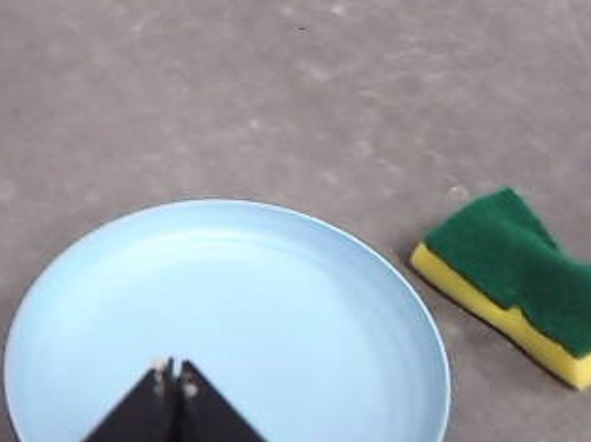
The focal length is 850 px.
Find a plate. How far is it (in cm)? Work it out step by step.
Position in the image: (299, 321)
Endpoints: (13, 319), (450, 382)
Size in the image = sqrt((450 - 13)^2 + (382 - 319)^2) = 442 px
True size ≈ 20.5 cm
Depth = focal length * true size / size in the image = 850 * 20.5 / 442 = 39.4 cm
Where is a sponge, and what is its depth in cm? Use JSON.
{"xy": [578, 315], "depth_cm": 40.5}
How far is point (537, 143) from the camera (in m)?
0.555
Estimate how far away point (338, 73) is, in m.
0.613
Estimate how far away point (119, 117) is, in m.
0.572
